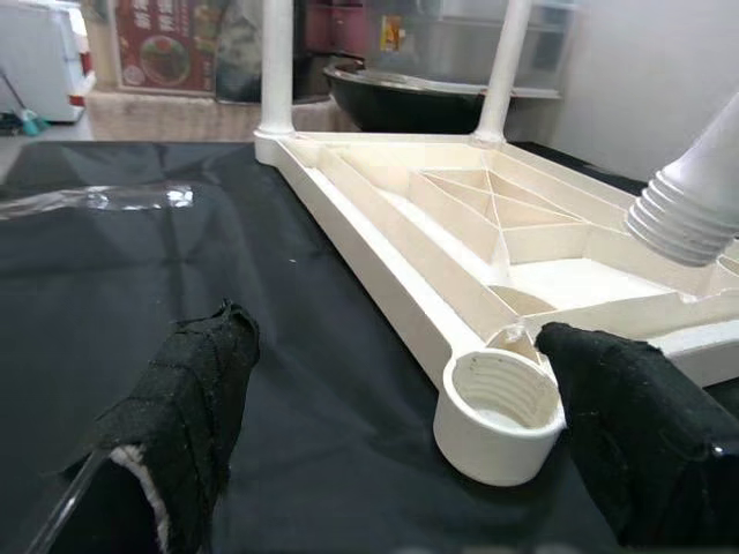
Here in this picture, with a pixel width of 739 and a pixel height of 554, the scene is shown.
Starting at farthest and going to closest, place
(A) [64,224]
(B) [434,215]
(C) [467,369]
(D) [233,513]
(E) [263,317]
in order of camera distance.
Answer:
1. (B) [434,215]
2. (A) [64,224]
3. (E) [263,317]
4. (C) [467,369]
5. (D) [233,513]

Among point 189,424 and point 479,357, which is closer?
point 189,424

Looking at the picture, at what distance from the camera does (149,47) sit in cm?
91.5

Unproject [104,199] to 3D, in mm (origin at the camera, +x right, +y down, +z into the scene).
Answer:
(-262, -75, 456)

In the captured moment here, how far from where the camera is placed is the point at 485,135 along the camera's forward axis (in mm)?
692

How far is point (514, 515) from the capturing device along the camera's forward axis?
20.4 cm

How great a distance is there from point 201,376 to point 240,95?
1014mm

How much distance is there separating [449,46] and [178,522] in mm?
792

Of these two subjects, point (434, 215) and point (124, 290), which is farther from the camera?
point (434, 215)

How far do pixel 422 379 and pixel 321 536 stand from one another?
10.9 centimetres

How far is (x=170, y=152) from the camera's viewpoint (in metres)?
0.611

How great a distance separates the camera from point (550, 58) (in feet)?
2.611

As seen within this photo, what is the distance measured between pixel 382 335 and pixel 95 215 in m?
0.298

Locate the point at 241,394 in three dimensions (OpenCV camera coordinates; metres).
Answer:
(-0.025, 0.023, 0.092)

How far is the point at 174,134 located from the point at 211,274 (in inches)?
29.05

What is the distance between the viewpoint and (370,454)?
22.5cm

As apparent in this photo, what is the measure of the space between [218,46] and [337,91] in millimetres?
291

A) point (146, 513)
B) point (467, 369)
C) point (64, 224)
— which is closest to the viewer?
point (146, 513)

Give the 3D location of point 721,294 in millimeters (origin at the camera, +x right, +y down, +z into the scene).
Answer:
(207, 12, 274)

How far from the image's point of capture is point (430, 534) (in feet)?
0.633

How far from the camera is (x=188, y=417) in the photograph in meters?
0.068

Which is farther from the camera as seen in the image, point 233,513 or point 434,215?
point 434,215

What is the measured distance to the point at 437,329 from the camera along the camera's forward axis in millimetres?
260
